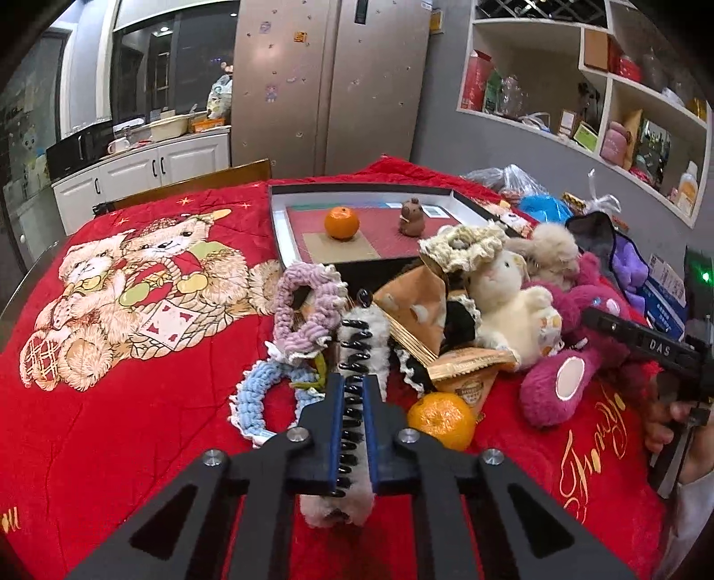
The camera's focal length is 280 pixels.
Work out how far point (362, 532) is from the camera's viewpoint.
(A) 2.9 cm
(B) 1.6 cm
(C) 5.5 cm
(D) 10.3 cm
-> (D)
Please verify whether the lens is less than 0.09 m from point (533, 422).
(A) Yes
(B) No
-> (B)
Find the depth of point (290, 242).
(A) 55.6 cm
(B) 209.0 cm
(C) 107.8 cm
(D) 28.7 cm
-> (D)
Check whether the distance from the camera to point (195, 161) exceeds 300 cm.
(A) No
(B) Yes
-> (A)
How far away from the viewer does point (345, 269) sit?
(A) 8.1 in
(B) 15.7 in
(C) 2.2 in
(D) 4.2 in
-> (A)
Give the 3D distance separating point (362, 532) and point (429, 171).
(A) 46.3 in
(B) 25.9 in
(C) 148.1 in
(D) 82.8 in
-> (B)
